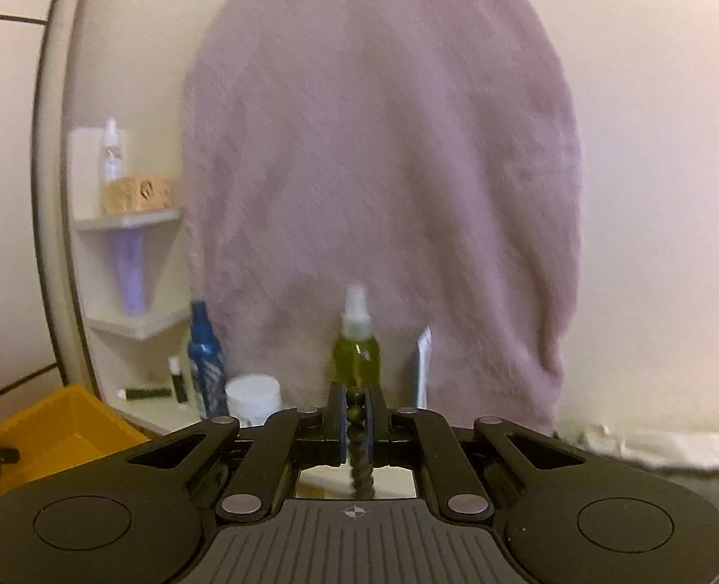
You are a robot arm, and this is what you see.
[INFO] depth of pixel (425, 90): 31.4 centimetres.
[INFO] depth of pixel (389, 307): 38.1 centimetres.
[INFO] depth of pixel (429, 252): 35.2 centimetres.
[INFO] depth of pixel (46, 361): 52.9 centimetres.
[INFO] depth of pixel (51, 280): 51.9 centimetres.
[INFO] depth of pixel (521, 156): 30.5 centimetres.
